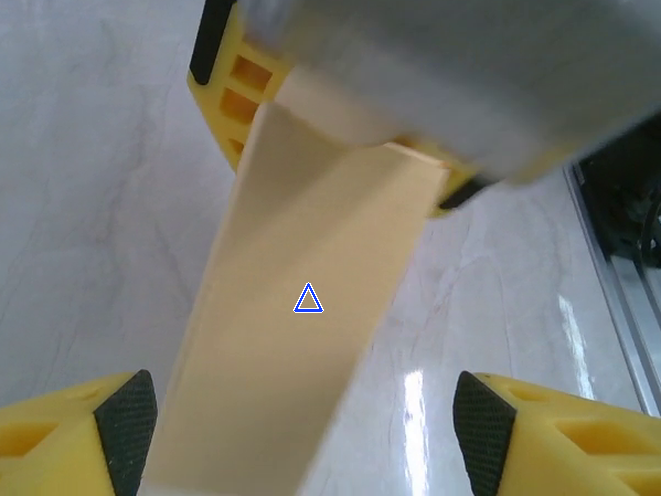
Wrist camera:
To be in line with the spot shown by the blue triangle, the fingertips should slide 0.001 meters right.
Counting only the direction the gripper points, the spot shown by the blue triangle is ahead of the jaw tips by 0.020 meters.
